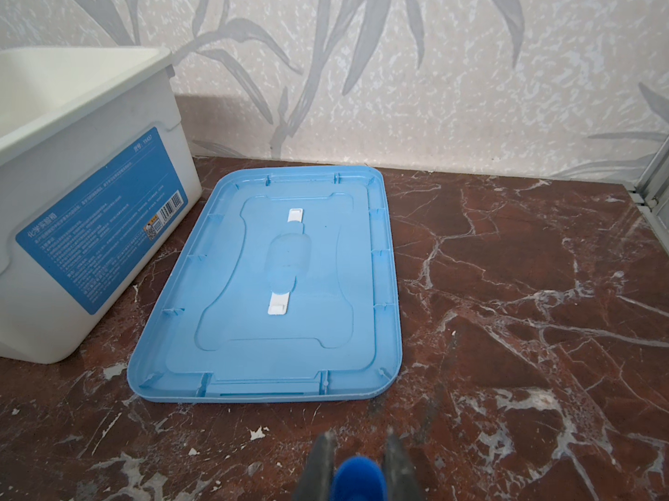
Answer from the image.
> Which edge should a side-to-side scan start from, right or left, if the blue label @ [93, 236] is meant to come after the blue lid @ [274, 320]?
right
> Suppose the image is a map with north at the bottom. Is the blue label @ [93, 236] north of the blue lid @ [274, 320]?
no
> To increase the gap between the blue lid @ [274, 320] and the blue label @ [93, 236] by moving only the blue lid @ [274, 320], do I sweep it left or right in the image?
right
